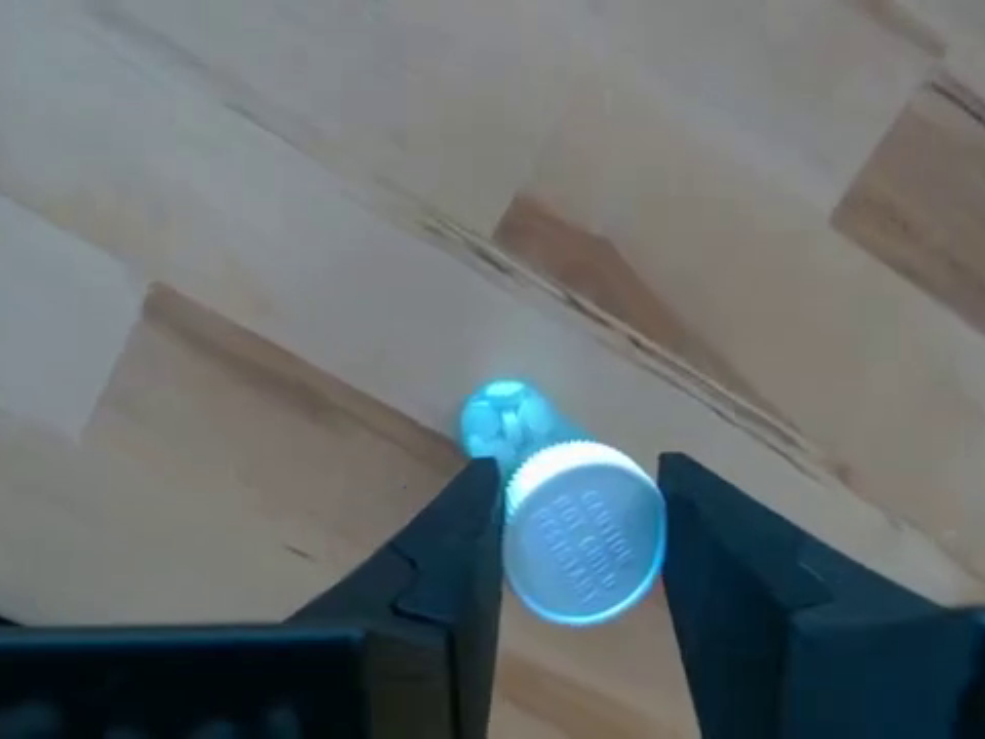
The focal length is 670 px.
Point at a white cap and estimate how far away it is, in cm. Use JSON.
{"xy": [583, 503], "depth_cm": 9.4}
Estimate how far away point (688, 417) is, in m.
0.159
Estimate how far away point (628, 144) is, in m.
0.140
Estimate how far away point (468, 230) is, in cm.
14.2
